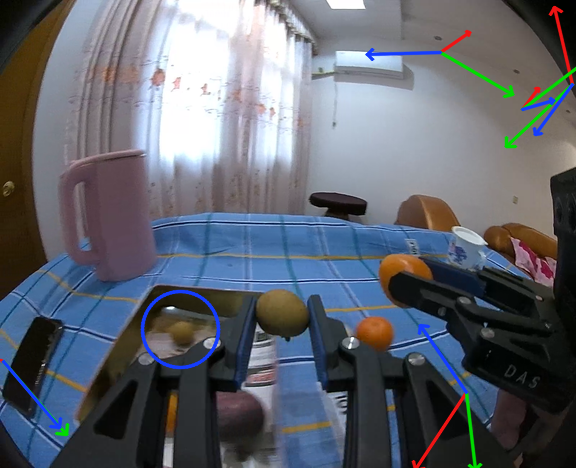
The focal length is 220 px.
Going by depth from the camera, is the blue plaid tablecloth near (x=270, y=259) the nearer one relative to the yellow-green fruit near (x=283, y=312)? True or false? false
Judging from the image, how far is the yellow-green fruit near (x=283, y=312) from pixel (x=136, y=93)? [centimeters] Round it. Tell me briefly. approx 111 cm
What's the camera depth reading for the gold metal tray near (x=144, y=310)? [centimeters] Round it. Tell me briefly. It's roughly 21 cm from the lens.
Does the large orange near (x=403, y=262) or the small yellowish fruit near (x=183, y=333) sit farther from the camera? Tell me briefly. The small yellowish fruit is further away.
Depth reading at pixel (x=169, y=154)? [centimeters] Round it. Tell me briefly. The depth is 96 cm.
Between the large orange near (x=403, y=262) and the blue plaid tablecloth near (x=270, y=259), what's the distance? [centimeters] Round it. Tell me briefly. approx 31 cm
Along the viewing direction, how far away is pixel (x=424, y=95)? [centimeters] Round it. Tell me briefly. That's 167 cm.
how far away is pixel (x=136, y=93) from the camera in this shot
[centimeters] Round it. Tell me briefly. About 64 cm from the camera.
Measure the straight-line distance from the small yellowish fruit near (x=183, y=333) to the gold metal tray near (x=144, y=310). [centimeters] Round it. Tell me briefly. It comes to 5 cm.
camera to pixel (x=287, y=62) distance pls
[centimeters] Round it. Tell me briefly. Around 161 cm.
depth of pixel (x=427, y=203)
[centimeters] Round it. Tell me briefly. Roughly 130 cm.
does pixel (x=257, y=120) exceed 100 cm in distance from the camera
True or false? true
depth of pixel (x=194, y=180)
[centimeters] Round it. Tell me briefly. I'd estimate 116 cm.
